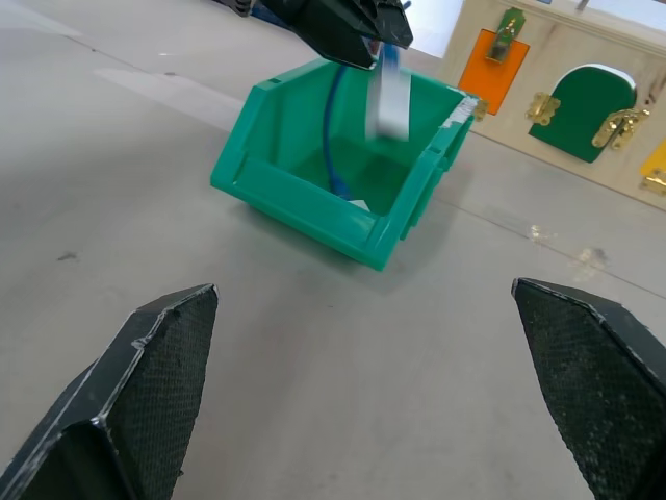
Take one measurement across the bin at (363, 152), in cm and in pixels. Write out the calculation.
Physical span ≈ 12.5 cm
Edge pixels: (250, 94), (433, 188)
Apparent span = sqrt((433 - 250)^2 + (188 - 94)^2) = 206 px
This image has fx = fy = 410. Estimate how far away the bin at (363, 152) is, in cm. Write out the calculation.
Depth = focal length * physical span / apparent span = 410 * 12.5 / 206 = 24.9 cm
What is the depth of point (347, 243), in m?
0.232
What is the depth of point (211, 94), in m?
0.413
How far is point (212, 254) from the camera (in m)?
0.252
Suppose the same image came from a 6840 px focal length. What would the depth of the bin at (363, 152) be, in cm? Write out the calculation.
Depth = focal length * physical span / apparent span = 6840 * 12.5 / 206 = 415.0 cm
